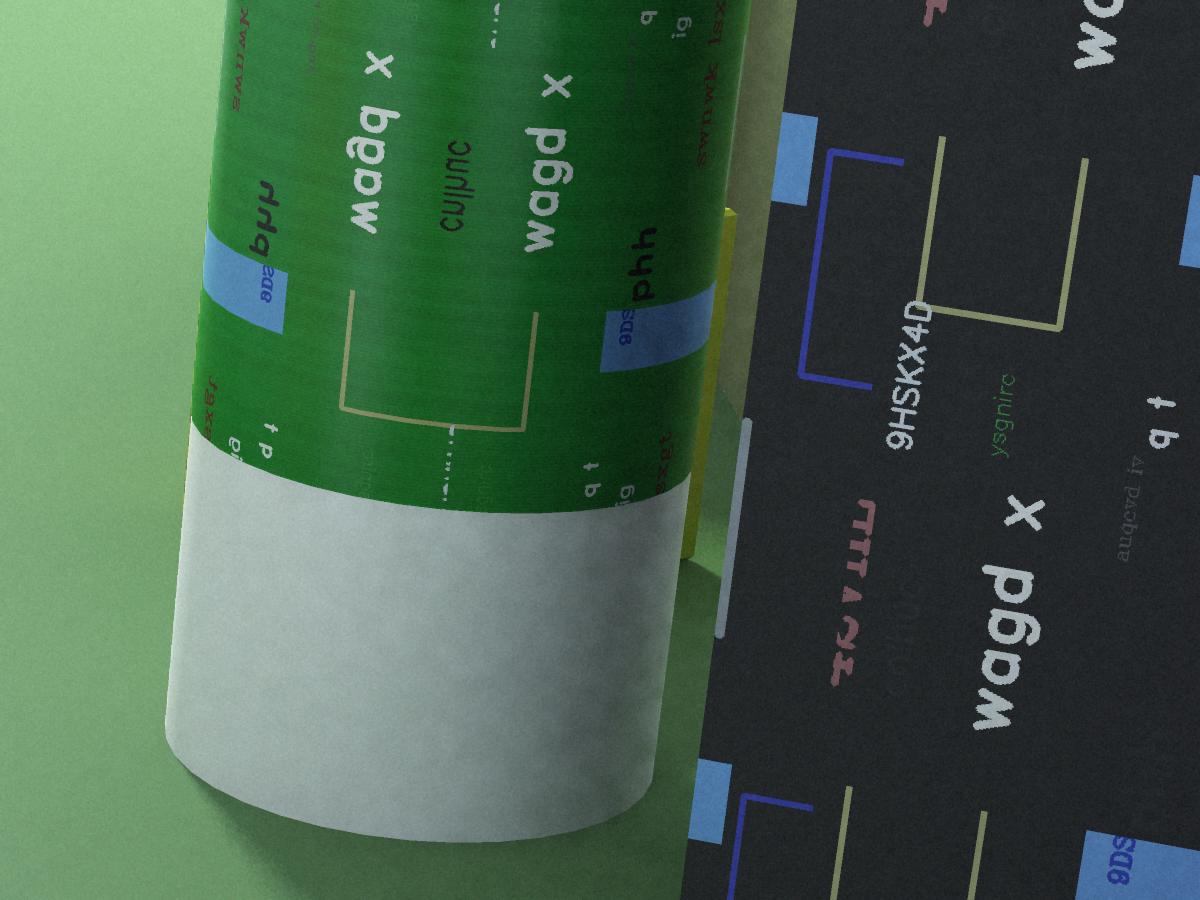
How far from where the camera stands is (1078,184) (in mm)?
344

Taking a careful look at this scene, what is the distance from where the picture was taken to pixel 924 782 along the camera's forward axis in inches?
14.27

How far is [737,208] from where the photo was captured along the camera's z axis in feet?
2.027

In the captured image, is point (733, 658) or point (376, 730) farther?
point (376, 730)

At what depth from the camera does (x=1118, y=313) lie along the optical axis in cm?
34.6

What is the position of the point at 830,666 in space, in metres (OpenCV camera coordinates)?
(0.023, 0.022, 0.362)

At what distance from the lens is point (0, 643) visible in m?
0.463

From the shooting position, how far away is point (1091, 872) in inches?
14.23

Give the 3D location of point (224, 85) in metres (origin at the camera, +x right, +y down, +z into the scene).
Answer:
(-0.043, -0.041, 0.414)

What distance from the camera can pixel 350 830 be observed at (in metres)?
0.417

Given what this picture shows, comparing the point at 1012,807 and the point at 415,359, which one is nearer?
the point at 1012,807

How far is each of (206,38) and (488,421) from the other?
486 mm

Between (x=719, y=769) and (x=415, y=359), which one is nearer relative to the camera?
(x=719, y=769)

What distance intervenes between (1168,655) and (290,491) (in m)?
0.107

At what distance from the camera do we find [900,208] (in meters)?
0.348

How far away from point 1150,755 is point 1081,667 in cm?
1.1

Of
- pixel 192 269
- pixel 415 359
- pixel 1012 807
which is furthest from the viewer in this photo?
pixel 192 269

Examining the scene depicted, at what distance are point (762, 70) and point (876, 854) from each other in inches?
10.28

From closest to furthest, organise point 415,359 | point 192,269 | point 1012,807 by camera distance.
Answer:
point 1012,807
point 415,359
point 192,269

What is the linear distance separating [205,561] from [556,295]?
0.055m

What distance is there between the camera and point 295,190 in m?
0.402

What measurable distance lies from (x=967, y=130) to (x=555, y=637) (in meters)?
0.095

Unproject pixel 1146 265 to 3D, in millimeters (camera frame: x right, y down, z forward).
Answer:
(52, -17, 345)
